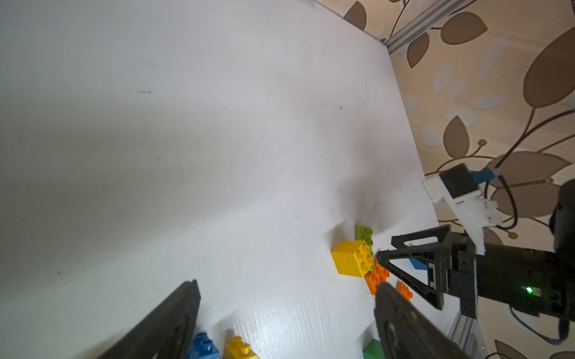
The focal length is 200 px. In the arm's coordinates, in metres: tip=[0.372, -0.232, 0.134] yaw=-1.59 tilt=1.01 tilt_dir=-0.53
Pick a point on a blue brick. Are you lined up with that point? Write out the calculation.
Blue brick: at (202, 348)
Going straight down, the gripper lands at: (208, 276)
Error right in the image ≈ -0.005 m
Error up in the image ≈ -0.043 m
Image right, in the arm's axes = (cos(yaw), sin(yaw)) = (cos(-1.59), sin(-1.59)) = (-0.019, -1.000)
Image up, in the arm's axes = (-sin(yaw), cos(yaw)) = (1.000, -0.019)
Move = error right × image right + error up × image up = -0.005 × (-0.019, -1.000) + (-0.043) × (1.000, -0.019) = (-0.043, 0.006) m
New position = tip + move = (0.372, -0.232) + (-0.043, 0.006) = (0.329, -0.226) m
Length of the move = √((-0.043)² + 0.006²) = 0.043 m
Lined up (within 0.02 m)? 0.043 ≥ 0.02, so no
